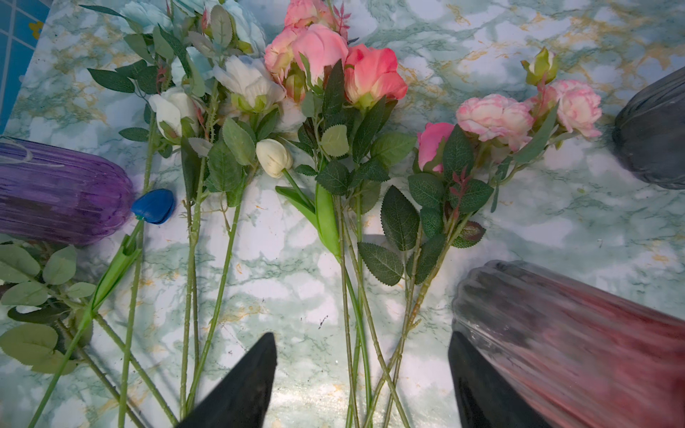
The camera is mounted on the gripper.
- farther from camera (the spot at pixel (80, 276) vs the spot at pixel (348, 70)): the spot at pixel (80, 276)
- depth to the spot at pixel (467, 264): 10.1 in
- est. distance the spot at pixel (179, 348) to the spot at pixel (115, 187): 8.1 in
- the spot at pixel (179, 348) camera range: 10.8 in
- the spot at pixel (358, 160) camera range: 10.2 in
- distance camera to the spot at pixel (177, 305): 11.2 in
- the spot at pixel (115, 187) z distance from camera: 11.9 in
